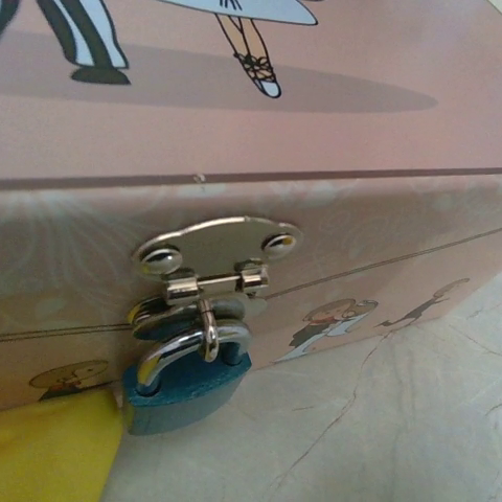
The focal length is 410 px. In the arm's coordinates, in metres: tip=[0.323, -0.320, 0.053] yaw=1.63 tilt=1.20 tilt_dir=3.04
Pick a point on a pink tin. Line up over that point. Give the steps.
Pink tin: at (328, 116)
Where the gripper would land: (271, 446)
Error right in the image ~ -0.019 m (measured parallel to the ground, though from here the point appears right of the landing spot)
Error up in the image ~ 0.027 m
Image right, in the arm's axes = (cos(yaw), sin(yaw)) = (cos(1.63), sin(1.63)) = (-0.059, 0.998)
Image up, in the arm's axes = (-sin(yaw), cos(yaw)) = (-0.998, -0.059)
Move = error right * image right + error up * image up = -0.019 * (-0.059, 0.998) + 0.027 * (-0.998, -0.059) = (-0.026, -0.021) m
Goal = tip + move = (0.323, -0.320) + (-0.026, -0.021) = (0.297, -0.341) m
Distance to move = sqrt((-0.026)**2 + (-0.021)**2) = 0.033 m
Lined up before the move (within 0.02 m)? 0.033 >= 0.02, so no
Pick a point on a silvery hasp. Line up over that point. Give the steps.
Silvery hasp: at (215, 246)
Where the gripper would land: (271, 446)
Error right in the image ~ -0.032 m
Error up in the image ~ 0.004 m
Image right, in the arm's axes = (cos(yaw), sin(yaw)) = (cos(1.63), sin(1.63)) = (-0.059, 0.998)
Image up, in the arm's axes = (-sin(yaw), cos(yaw)) = (-0.998, -0.059)
Move = error right * image right + error up * image up = -0.032 * (-0.059, 0.998) + 0.004 * (-0.998, -0.059) = (-0.002, -0.032) m
Goal = tip + move = (0.323, -0.320) + (-0.002, -0.032) = (0.321, -0.352) m
Distance to move = sqrt((-0.002)**2 + (-0.032)**2) = 0.032 m
Lined up before the move (within 0.02 m)? 0.032 >= 0.02, so no
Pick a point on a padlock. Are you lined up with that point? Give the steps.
Padlock: at (184, 390)
Where the gripper would land: (271, 446)
Error right in the image ~ -0.029 m
Error up in the image ~ -0.002 m
Image right, in the arm's axes = (cos(yaw), sin(yaw)) = (cos(1.63), sin(1.63)) = (-0.059, 0.998)
Image up, in the arm's axes = (-sin(yaw), cos(yaw)) = (-0.998, -0.059)
Move = error right * image right + error up * image up = -0.029 * (-0.059, 0.998) + (-0.002) * (-0.998, -0.059) = (0.004, -0.029) m
Goal = tip + move = (0.323, -0.320) + (0.004, -0.029) = (0.327, -0.349) m
Distance to move = sqrt(0.004**2 + (-0.029)**2) = 0.029 m
Lined up (within 0.02 m)? 0.029 >= 0.02, so no
